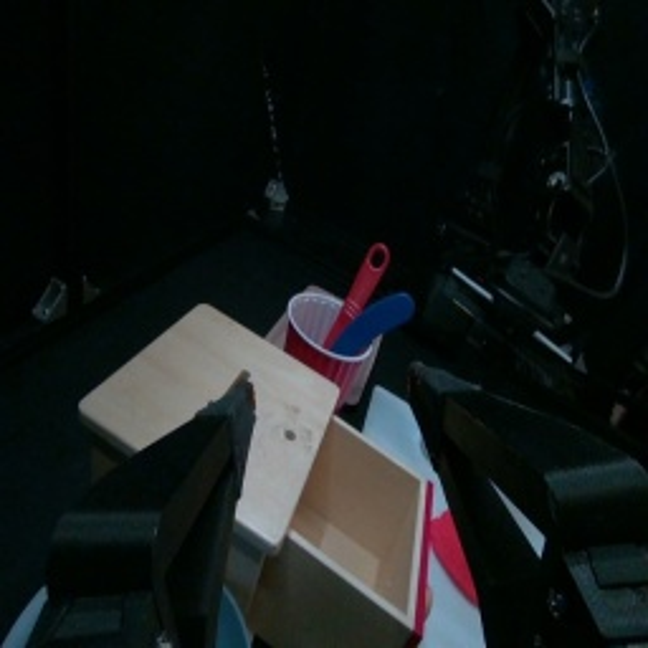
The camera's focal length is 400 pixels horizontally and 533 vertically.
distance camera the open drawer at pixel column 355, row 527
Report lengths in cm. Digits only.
39.4

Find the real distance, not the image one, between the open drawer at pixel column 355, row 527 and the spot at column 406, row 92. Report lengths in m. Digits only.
0.756

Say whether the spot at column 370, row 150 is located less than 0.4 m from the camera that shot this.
No

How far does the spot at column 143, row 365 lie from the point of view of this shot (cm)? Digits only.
30.1

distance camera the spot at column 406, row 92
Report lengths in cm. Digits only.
89.2

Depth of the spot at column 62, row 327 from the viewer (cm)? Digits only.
48.9

